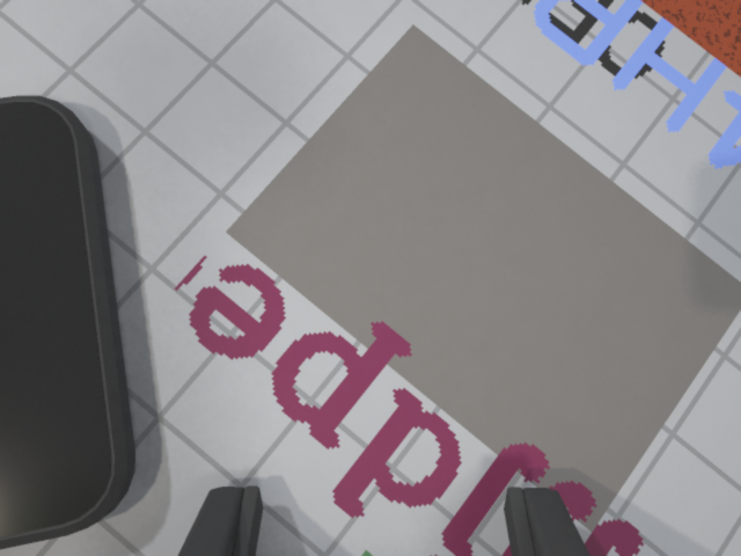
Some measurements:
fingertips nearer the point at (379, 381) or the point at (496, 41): The point at (379, 381)
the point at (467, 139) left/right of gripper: Right
